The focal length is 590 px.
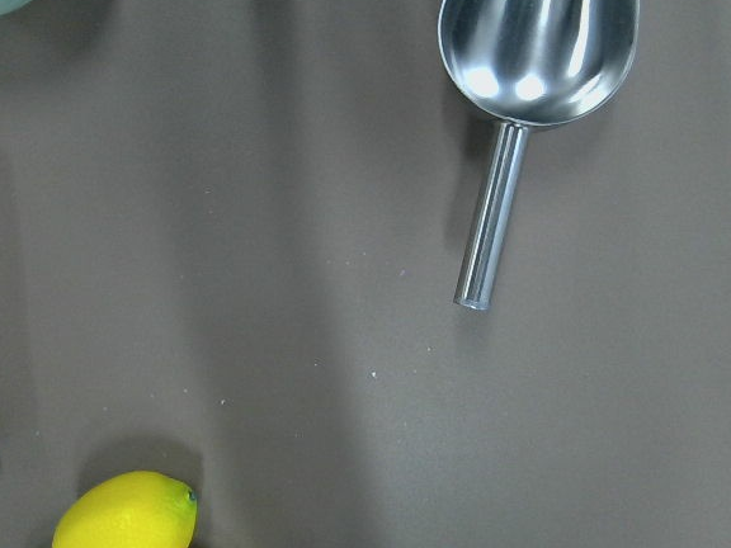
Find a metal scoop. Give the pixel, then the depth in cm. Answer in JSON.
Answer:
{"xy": [540, 36], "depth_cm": 31.5}

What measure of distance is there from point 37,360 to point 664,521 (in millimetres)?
412

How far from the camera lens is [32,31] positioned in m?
0.350

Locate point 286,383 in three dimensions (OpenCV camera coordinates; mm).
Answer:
(-50, 69, 372)

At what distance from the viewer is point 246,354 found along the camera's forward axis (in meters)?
0.371

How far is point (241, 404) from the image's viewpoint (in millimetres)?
375

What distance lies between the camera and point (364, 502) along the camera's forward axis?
0.381m

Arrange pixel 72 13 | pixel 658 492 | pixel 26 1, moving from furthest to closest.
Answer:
pixel 658 492 > pixel 72 13 > pixel 26 1

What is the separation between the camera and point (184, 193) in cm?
35.9

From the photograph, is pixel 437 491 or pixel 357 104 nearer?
pixel 357 104

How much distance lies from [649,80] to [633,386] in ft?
0.594

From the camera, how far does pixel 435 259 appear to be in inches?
14.02

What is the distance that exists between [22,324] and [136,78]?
0.571 feet

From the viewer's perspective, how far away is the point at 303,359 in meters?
0.369

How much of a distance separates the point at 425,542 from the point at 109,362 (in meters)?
0.234

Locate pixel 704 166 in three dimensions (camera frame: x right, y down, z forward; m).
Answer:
(0.196, -0.062, 0.341)

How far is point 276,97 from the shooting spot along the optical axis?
0.347 metres

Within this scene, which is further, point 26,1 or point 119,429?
point 119,429
